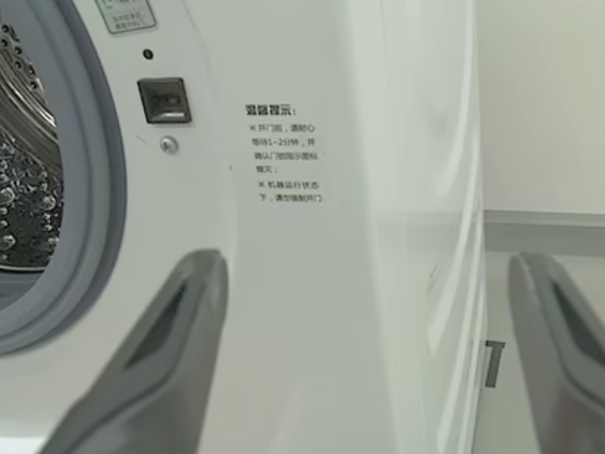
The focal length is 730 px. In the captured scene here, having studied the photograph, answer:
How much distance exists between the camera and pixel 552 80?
884mm

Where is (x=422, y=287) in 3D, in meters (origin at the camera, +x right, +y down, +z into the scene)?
(0.068, 0.035, 0.418)

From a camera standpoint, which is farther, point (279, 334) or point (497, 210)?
point (497, 210)

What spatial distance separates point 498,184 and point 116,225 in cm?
69.8

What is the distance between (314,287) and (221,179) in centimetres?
6.5

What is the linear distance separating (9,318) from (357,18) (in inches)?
10.76

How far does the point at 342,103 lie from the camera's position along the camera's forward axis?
0.933 ft

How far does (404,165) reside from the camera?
358mm

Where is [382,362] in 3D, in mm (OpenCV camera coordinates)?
(36, 64, 339)

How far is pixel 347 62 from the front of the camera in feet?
0.911

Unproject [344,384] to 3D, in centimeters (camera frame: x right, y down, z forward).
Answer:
(1.8, 7.8, 35.1)

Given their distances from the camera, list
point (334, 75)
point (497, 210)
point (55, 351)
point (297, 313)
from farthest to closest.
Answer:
point (497, 210), point (55, 351), point (297, 313), point (334, 75)

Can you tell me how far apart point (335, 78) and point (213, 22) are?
5.2 centimetres

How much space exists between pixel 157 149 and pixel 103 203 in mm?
45

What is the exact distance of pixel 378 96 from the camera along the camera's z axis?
0.307 meters

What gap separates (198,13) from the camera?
0.282 m

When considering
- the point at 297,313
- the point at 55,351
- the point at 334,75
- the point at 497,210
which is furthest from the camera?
the point at 497,210

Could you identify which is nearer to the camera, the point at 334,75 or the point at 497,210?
the point at 334,75

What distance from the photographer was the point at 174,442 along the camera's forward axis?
8.7 centimetres

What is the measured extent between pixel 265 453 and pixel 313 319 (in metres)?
0.101

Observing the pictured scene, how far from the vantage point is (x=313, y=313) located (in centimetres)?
33.5

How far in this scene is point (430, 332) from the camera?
45.5 cm
